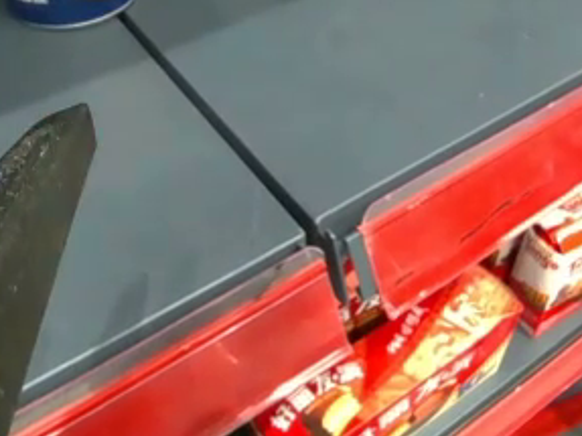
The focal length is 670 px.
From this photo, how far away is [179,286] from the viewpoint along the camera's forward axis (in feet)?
0.677

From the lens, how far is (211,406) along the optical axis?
0.716ft

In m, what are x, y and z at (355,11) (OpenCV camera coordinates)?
(0.030, -0.094, 0.295)

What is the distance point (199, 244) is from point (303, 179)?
44mm

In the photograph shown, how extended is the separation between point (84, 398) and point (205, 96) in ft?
0.400

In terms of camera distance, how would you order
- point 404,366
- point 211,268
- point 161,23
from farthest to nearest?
1. point 404,366
2. point 161,23
3. point 211,268

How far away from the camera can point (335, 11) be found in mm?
295

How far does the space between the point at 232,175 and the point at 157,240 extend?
0.037 metres

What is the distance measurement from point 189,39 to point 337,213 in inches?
4.34

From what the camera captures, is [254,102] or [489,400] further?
[489,400]

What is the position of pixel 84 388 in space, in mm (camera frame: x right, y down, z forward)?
(-58, 48, 193)

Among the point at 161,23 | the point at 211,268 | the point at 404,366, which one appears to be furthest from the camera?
the point at 404,366

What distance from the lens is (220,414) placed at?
8.73 inches

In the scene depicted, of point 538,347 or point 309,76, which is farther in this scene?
point 538,347

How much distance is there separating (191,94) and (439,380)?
0.379 m

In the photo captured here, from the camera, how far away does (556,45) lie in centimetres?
28.4

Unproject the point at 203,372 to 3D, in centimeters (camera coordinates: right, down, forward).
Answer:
(-2.7, 4.7, 21.1)

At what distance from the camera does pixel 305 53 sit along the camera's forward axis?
27.7 cm

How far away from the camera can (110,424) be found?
20.1 centimetres

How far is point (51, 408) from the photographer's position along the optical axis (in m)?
0.190

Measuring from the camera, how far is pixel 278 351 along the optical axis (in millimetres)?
223

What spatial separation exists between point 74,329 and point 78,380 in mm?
15

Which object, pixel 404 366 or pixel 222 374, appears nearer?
pixel 222 374
